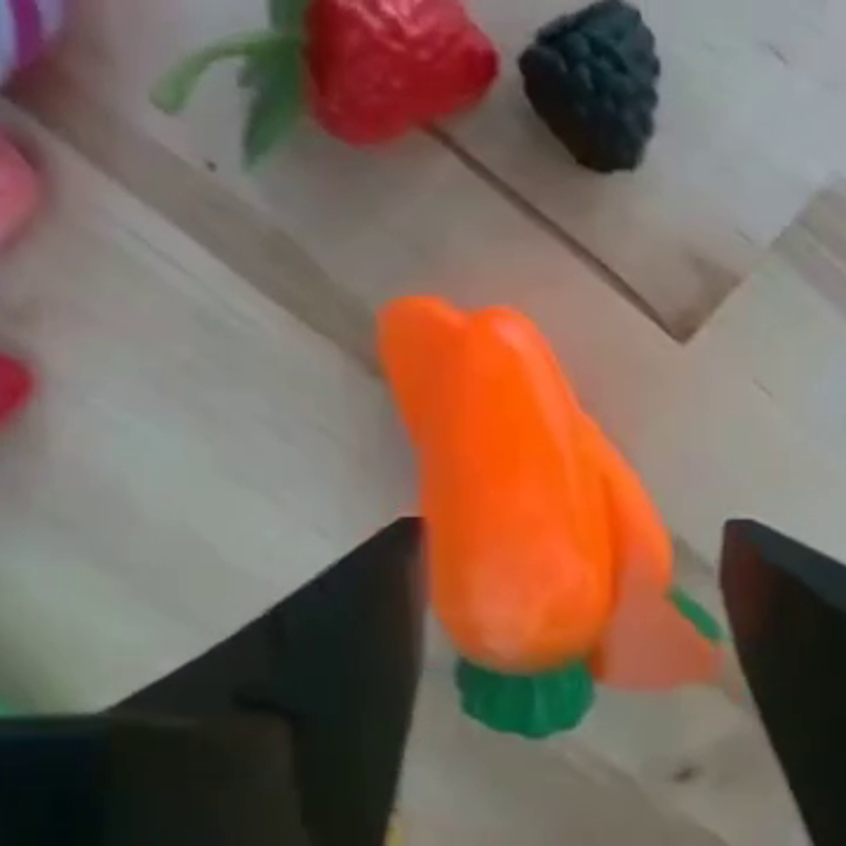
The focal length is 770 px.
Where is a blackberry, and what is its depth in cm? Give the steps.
Pixel: (593, 85)
Edge pixels: (540, 116), (659, 67)
Apparent size = sqrt((659 - 540)**2 + (116 - 67)**2) = 129 px
Real size ~ 2.1 cm
Distance = focal length * real size / apparent size = 770 * 2.1 / 129 = 12.5 cm
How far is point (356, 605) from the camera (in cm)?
7.7
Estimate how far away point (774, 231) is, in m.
0.15
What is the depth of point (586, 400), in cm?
15.8
